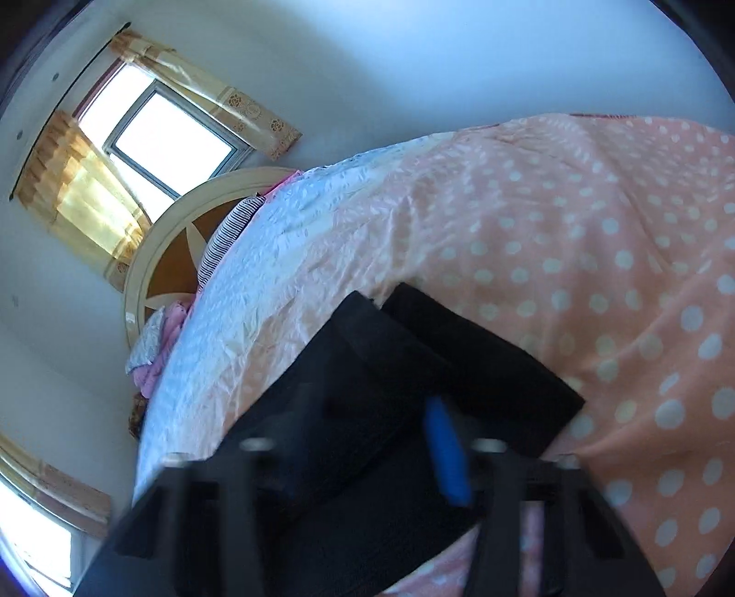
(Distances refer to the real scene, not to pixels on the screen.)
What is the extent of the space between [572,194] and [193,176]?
6.778 ft

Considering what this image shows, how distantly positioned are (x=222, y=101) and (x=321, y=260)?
5.573ft

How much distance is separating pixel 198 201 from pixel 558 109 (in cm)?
193.0

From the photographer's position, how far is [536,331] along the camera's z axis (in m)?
0.11

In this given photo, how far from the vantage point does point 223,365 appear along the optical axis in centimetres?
42.1

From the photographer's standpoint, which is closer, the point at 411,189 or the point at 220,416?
the point at 411,189

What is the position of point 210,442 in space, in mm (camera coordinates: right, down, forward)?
(-208, 165, 296)

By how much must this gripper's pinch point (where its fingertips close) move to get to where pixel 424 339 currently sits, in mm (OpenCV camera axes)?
(26, -24, 14)

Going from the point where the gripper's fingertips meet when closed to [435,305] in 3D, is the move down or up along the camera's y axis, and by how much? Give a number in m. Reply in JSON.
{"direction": "up", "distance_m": 0.042}

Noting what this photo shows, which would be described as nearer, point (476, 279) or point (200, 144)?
point (476, 279)

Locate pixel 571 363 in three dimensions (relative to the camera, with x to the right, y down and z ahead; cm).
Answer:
(7.9, 1.9, 9.0)

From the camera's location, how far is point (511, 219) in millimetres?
147

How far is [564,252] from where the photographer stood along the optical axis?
112mm

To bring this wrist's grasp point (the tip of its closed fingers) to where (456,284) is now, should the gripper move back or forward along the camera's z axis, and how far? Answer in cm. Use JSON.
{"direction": "forward", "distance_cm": 2.1}

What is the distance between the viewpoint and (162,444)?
556mm

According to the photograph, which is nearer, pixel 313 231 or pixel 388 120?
pixel 313 231

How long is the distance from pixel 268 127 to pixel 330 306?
168.9cm

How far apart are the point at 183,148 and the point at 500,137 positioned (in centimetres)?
201.4

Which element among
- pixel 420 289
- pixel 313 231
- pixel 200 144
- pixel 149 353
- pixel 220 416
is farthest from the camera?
pixel 200 144

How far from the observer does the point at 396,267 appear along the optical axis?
0.653ft

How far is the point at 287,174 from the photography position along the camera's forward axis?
157.4 cm

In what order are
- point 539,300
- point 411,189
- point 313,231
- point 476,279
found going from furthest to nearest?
point 313,231
point 411,189
point 476,279
point 539,300

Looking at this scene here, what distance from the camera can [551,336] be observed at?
0.329 feet

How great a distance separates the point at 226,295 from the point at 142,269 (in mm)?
1293

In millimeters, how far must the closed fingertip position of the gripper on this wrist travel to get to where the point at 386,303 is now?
64

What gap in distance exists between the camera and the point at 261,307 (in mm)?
419

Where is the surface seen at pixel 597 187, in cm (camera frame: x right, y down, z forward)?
(13.5, -7.6, 11.3)
